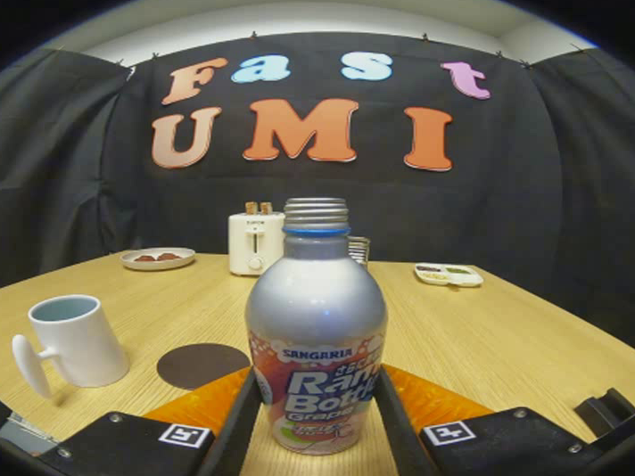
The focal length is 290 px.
Operator: What width must the gripper clear to close on the bottle? (in centimeters) Round it.
Robot: 6cm.
Operator: distance camera the bottle
(in centimeters) Round it.
Robot: 11cm.
